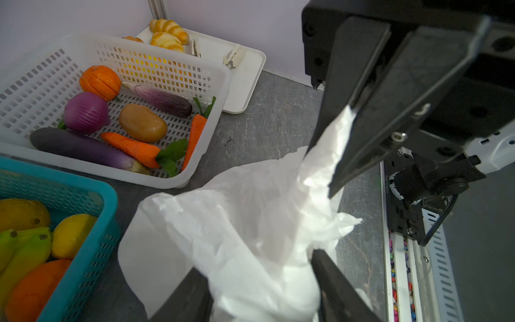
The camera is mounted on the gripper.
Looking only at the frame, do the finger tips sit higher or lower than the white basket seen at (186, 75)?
lower
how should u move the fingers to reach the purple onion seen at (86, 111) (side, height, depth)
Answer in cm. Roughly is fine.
left by 31 cm, then up by 1 cm, then forward by 27 cm
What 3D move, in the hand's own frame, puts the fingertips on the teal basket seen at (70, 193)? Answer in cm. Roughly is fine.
left by 25 cm, then down by 6 cm, then forward by 14 cm
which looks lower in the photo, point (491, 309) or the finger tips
point (491, 309)
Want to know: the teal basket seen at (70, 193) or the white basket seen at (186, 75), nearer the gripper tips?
the teal basket
